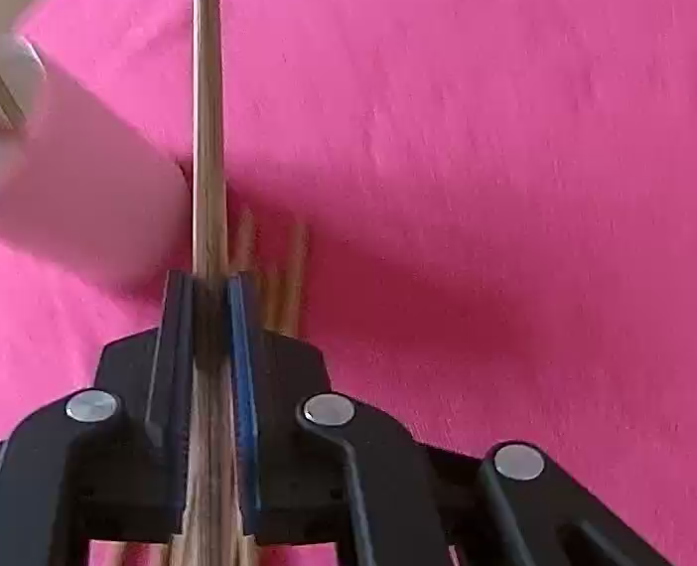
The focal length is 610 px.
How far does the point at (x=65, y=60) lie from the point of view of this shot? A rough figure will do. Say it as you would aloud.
Thirty-five centimetres.
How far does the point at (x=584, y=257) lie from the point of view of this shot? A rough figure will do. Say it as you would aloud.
Twenty-two centimetres.
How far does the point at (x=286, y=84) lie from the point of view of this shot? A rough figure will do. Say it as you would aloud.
Twenty-nine centimetres.
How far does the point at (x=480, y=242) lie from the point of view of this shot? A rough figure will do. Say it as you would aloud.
Twenty-four centimetres.
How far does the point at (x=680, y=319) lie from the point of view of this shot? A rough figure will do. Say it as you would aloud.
Twenty-one centimetres.
